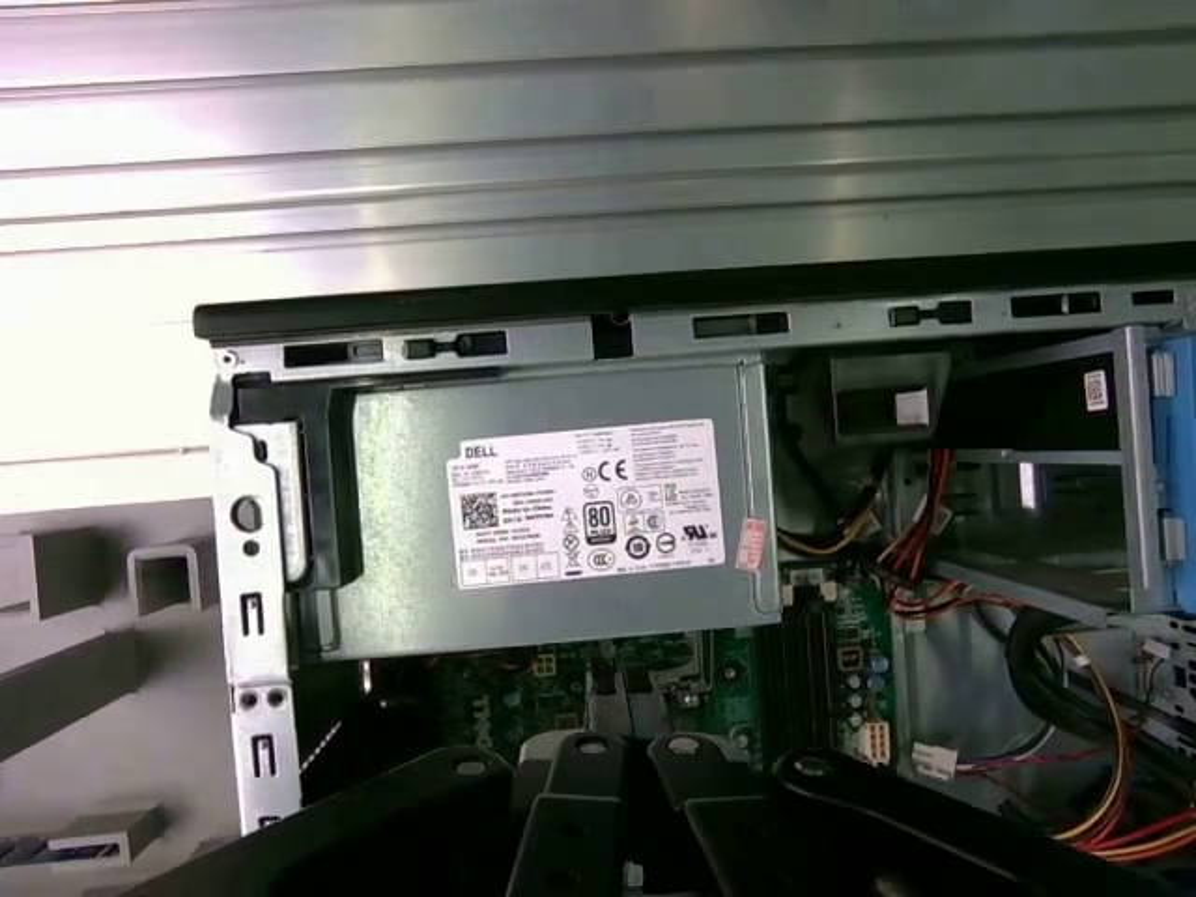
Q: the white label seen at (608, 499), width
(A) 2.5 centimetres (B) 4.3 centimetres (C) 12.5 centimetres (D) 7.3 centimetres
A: (B) 4.3 centimetres
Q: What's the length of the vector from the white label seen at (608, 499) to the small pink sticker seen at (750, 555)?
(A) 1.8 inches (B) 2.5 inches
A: (A) 1.8 inches
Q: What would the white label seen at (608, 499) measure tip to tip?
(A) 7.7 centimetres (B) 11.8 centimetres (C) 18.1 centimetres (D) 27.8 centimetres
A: (A) 7.7 centimetres
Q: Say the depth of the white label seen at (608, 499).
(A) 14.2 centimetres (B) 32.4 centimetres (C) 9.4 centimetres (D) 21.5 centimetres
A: (D) 21.5 centimetres
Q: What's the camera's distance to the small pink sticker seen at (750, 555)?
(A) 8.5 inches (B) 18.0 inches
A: (A) 8.5 inches
